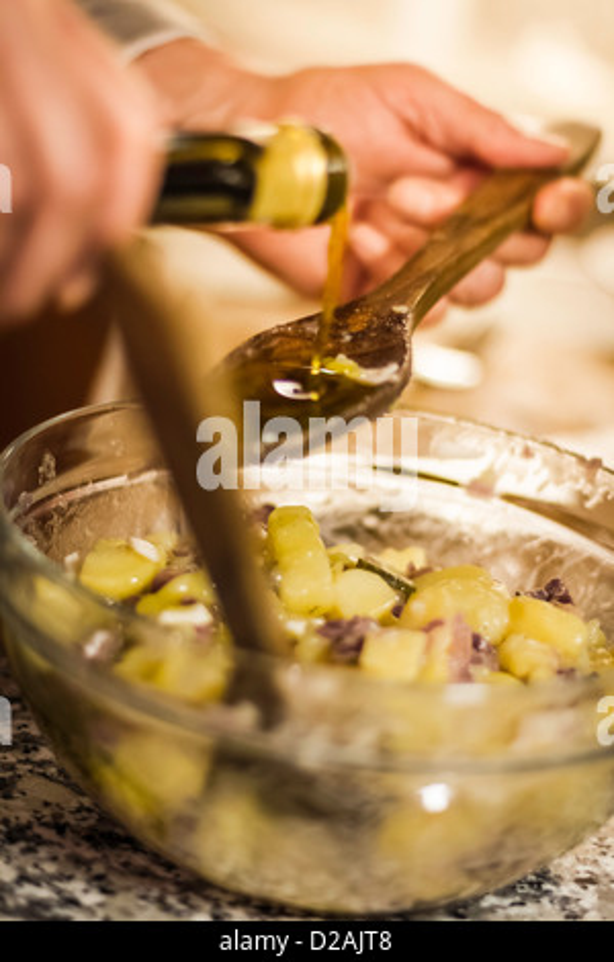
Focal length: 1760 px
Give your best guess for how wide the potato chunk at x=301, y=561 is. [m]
0.021 metres
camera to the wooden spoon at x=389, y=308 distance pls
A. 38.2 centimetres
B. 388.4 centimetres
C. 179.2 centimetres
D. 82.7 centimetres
D. 82.7 centimetres
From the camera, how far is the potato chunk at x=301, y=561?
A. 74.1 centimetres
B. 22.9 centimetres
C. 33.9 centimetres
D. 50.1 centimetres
A. 74.1 centimetres
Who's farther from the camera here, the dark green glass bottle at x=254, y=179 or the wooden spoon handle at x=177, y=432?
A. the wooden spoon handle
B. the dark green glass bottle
B. the dark green glass bottle
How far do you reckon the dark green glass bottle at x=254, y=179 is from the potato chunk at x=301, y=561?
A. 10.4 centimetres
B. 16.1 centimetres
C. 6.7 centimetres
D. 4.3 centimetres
B. 16.1 centimetres
